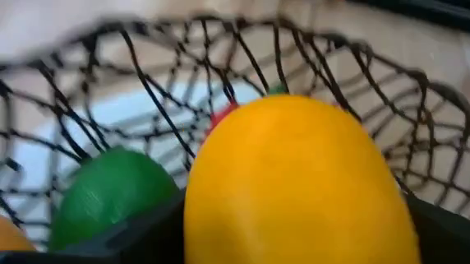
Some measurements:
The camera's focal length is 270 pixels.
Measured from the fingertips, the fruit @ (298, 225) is 42 mm away.
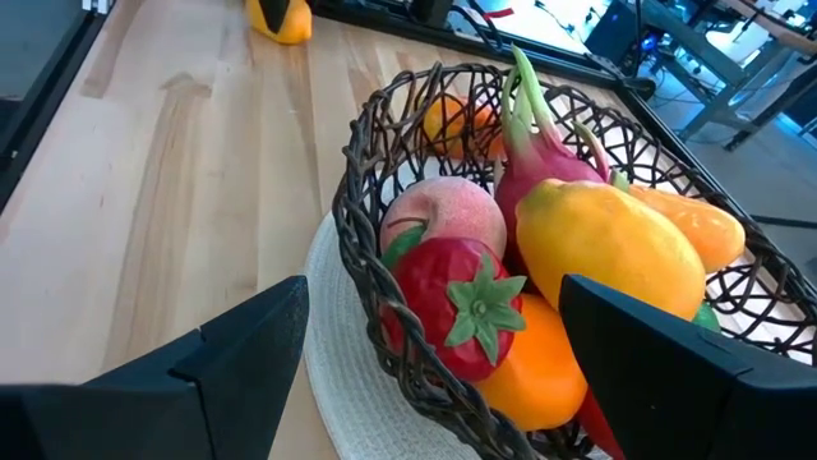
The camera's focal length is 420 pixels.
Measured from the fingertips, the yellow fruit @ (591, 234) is 128 mm away.
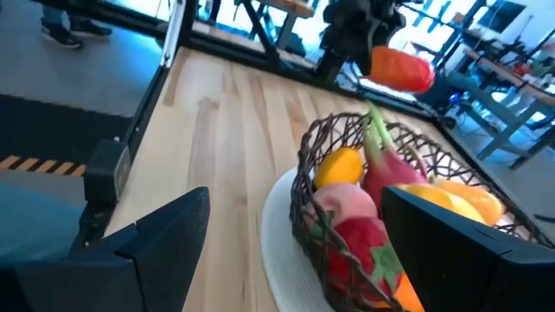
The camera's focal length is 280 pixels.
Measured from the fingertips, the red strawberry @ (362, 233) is 152 mm away.
